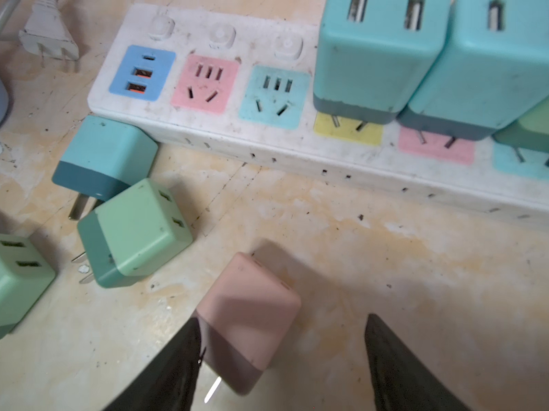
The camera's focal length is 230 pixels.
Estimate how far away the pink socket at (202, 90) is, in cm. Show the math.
Actual span ≈ 3.3 cm
Edge pixels: (196, 110), (214, 57)
Span in the image = √((214 - 196)² + (110 - 57)²) = 56 px
Distance from the camera = focal length × actual span / span in the image = 230 × 3.3 / 56 = 13.6 cm
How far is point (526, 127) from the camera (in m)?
0.096
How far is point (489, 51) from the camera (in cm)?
7.4
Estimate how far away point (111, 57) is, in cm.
14.7
